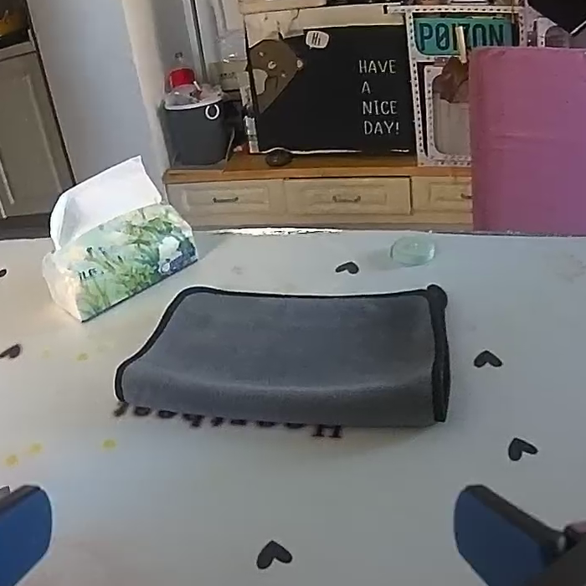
| the floral tissue pack width across (millimetres) | 174 |
| real distance the floral tissue pack at [116, 237] to the pink cushion at [581, 139] (millimetres) | 1569 |
| closer to viewer the grey towel vs the floral tissue pack | grey towel |
